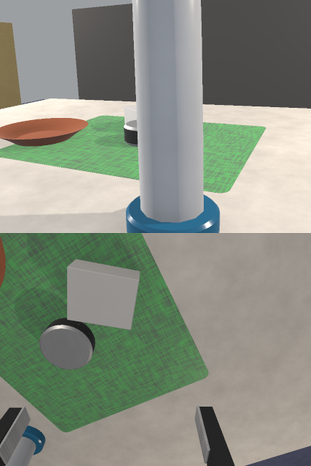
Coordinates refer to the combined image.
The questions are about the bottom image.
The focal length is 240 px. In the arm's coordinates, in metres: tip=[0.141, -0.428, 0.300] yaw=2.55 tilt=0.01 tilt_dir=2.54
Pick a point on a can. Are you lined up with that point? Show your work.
Can: at (67, 344)
Where the gripper would land: (130, 286)
Error right in the picture ≈ -0.105 m
Error up in the picture ≈ -0.095 m
Picture right, in the arm's axes = (cos(yaw), sin(yaw)) = (cos(2.55), sin(2.55)) = (-0.830, 0.558)
Picture up, in the arm's axes = (-sin(yaw), cos(yaw)) = (-0.558, -0.830)
Move = error right × picture right + error up × picture up = -0.105 × (-0.830, 0.558) + (-0.095) × (-0.558, -0.830) = (0.140, 0.020) m
New position = tip + move = (0.141, -0.428) + (0.140, 0.020) = (0.281, -0.408) m
Distance to move = √(0.140² + 0.020²) = 0.141 m
Lined up (within 0.02 m)? 0.141 ≥ 0.02, so no
